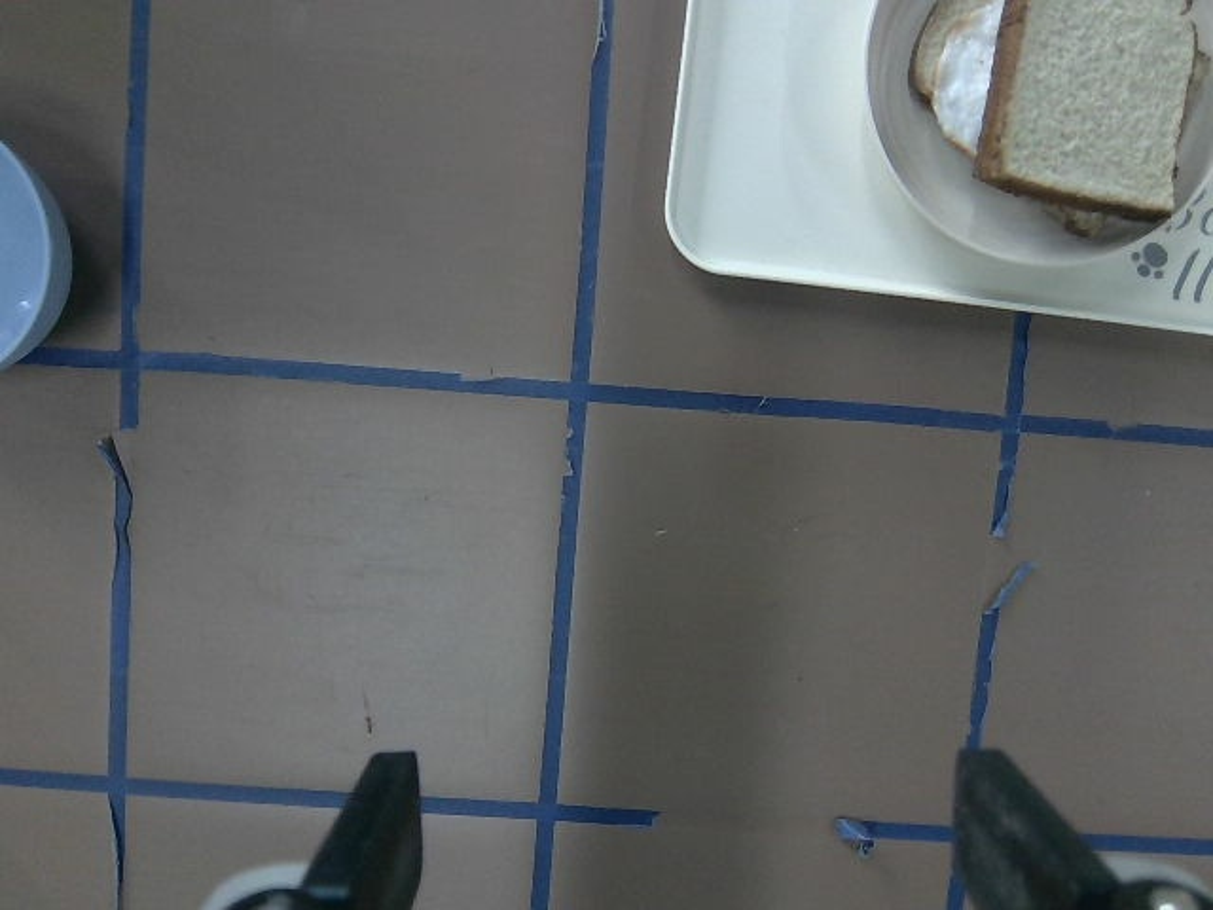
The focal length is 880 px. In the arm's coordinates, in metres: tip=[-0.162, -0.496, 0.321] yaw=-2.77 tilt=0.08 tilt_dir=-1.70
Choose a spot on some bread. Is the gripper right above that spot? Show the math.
Bread: at (1092, 74)
Where the gripper would land: (616, 538)
Gap right in the image: about 0.237 m
Gap up in the image: about 0.232 m
Image right, in the arm's axes = (cos(yaw), sin(yaw)) = (cos(-2.77), sin(-2.77)) = (-0.932, -0.363)
Image up, in the arm's axes = (-sin(yaw), cos(yaw)) = (0.363, -0.932)
Move = gap right * image right + gap up * image up = 0.237 * (-0.932, -0.363) + 0.232 * (0.363, -0.932) = (-0.137, -0.302) m
Target = tip + move = (-0.162, -0.496) + (-0.137, -0.302) = (-0.299, -0.798) m
Distance to move = sqrt((-0.137)^2 + (-0.302)^2) = 0.332 m
Lined up (within 0.02 m)? 0.332 >= 0.02, so no
